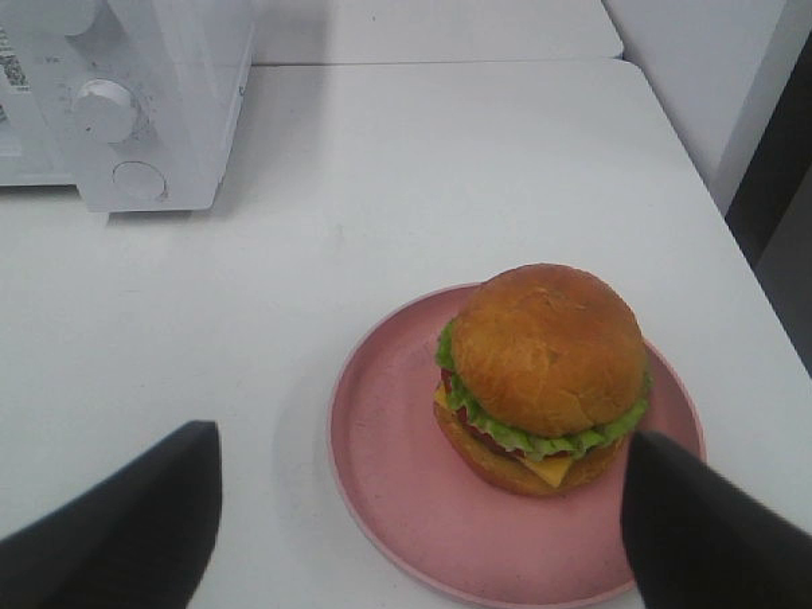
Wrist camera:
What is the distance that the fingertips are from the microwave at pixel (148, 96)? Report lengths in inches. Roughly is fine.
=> 16
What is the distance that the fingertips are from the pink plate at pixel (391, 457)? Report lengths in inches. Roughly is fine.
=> 10
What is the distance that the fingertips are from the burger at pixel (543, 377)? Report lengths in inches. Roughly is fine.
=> 8
